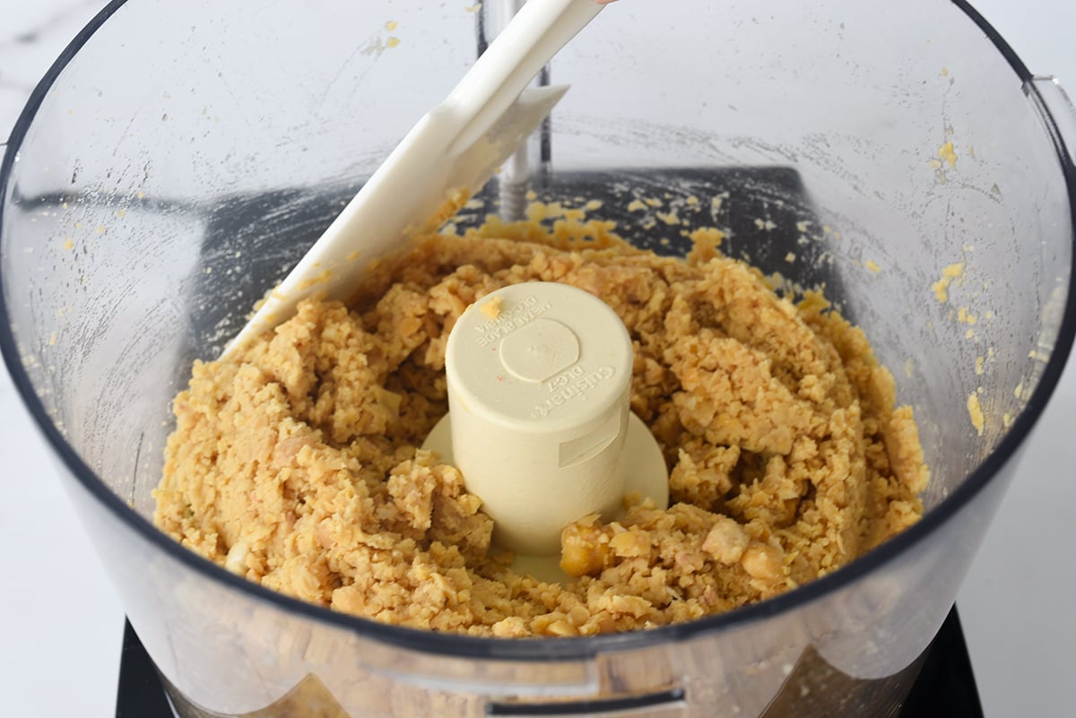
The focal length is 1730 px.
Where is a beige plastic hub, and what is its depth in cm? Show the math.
Location: (545, 415)
Edge pixels: (520, 284), (559, 552)
Size in pixels = √((559 − 520)² + (552 − 284)²) = 271 px
True size ≈ 6.3 cm
Depth = focal length × true size ÷ size in pixels = 1730 × 6.3 ÷ 271 = 40.2 cm
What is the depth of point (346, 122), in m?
0.487
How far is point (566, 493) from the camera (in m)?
0.404
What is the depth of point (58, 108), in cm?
41.0
